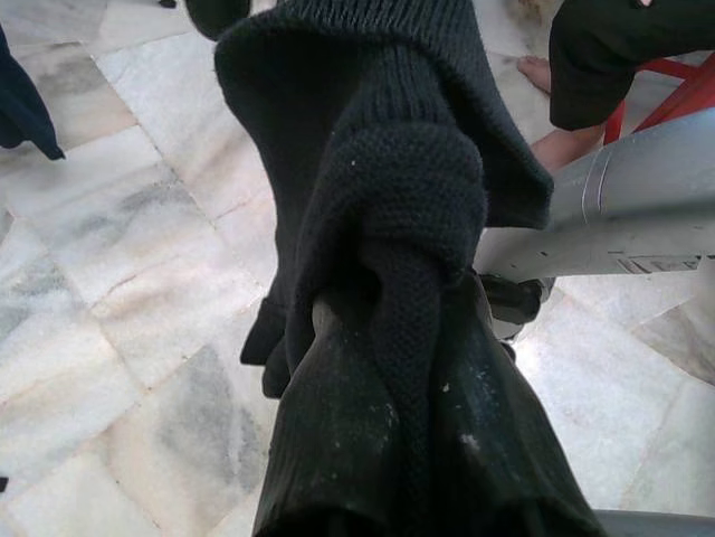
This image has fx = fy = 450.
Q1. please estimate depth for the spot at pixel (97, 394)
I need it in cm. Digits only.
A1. 78

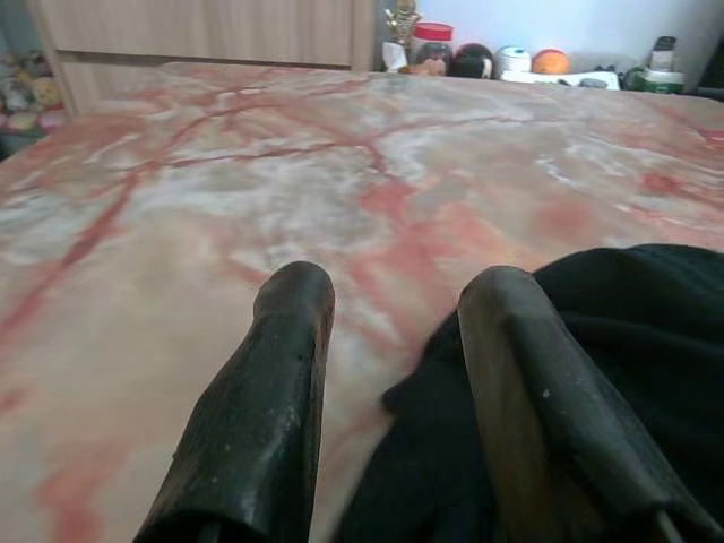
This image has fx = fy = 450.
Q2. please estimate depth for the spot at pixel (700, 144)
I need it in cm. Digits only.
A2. 50

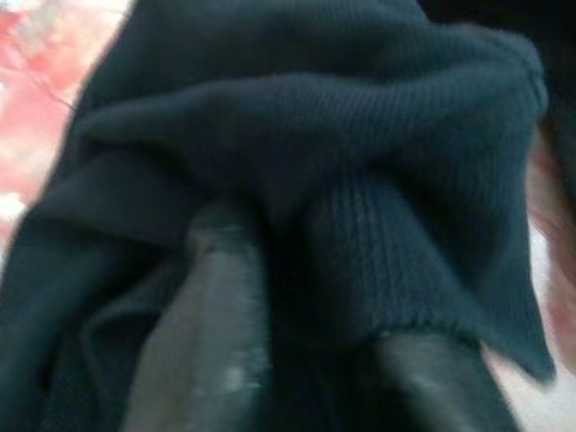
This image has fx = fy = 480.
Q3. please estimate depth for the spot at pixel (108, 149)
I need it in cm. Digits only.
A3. 12

